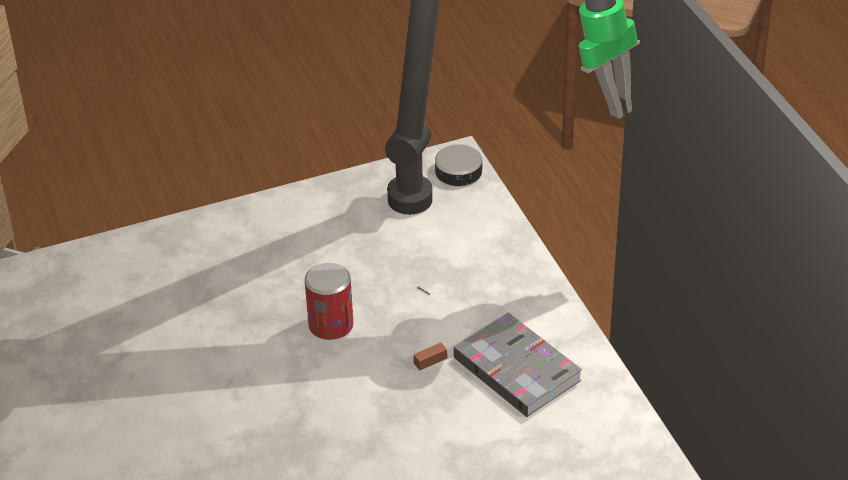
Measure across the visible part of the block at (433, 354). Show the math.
True size ≈ 5.7 cm
Edge pixels: (414, 363), (446, 349)
Size in the image = √((446 − 414)² + (363 − 349)²) = 35 px
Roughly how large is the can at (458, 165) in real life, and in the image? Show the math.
True size ≈ 8.2 cm
Edge pixels: (435, 165), (481, 165)
Size in the image = 481 − 435 = 46 px
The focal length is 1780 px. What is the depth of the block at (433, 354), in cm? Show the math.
Depth = focal length × true size ÷ size in the image = 1780 × 5.7 ÷ 35 = 289.9 cm
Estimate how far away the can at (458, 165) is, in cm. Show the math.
Depth = focal length × true size ÷ size in the image = 1780 × 8.2 ÷ 46 = 317.3 cm
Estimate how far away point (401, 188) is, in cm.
310.8
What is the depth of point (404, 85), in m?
2.96
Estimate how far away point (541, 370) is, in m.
2.80
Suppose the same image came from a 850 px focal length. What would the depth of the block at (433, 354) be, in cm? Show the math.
Depth = focal length × true size ÷ size in the image = 850 × 5.7 ÷ 35 = 138.4 cm
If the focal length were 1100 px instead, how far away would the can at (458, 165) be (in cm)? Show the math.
Depth = focal length × true size ÷ size in the image = 1100 × 8.2 ÷ 46 = 196.1 cm
